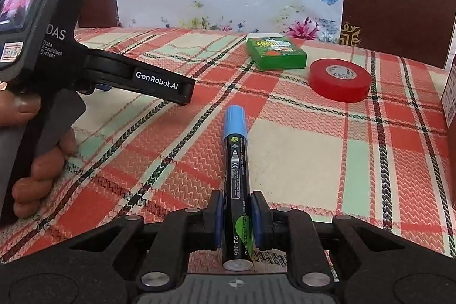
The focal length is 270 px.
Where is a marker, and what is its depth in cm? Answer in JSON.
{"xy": [238, 245], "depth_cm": 9.9}
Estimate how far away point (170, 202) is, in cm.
15.2
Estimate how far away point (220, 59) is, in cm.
32.8
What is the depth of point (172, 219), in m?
0.083
